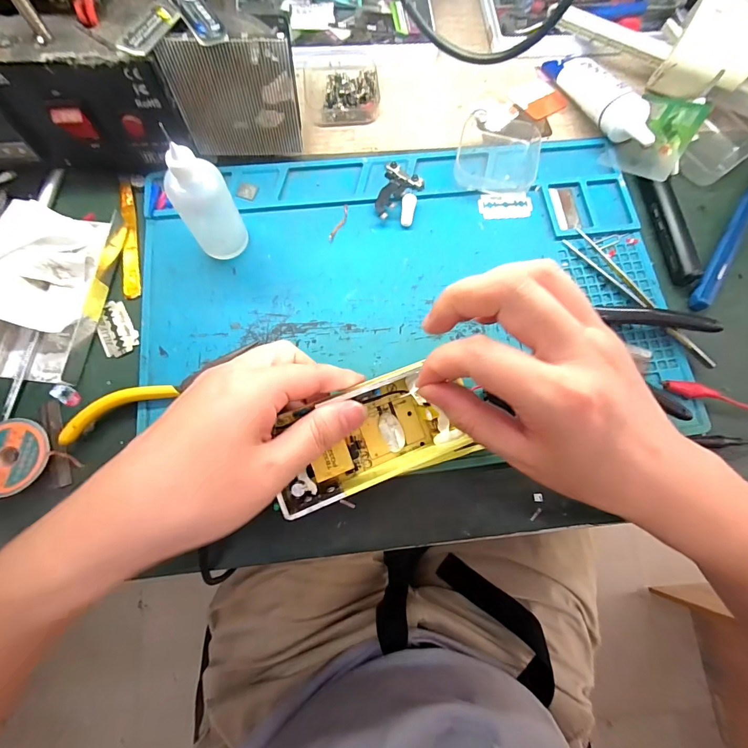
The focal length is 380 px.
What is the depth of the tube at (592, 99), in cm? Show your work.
Edges: (563, 58), (652, 144)
Physical size ≈ 10.2 cm
Size in pixels = √((652 − 563)² + (144 − 58)²) = 124 px
Distance from the camera = focal length × physical size / size in pixels = 380 × 10.2 / 124 = 31.3 cm
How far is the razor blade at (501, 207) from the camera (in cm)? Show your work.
Edges: (478, 206), (532, 205)
Physical size ≈ 4.3 cm
Size in pixels = √((532 − 478)² + (206 − 205)²) = 54 px
Distance from the camera = focal length × physical size / size in pixels = 380 × 4.3 / 54 = 30.3 cm
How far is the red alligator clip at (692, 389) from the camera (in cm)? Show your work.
Edges: (664, 388), (720, 392)
Physical size ≈ 3.9 cm
Size in pixels = √((720 − 664)² + (392 − 388)²) = 56 px
Distance from the camera = focal length × physical size / size in pixels = 380 × 3.9 / 56 = 26.5 cm
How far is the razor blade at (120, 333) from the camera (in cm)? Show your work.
Edges: (106, 303), (130, 353)
Physical size ≈ 3.8 cm
Size in pixels = √((130 − 106)² + (353 − 303)²) = 55 px
Distance from the camera = focal length × physical size / size in pixels = 380 × 3.8 / 55 = 26.3 cm
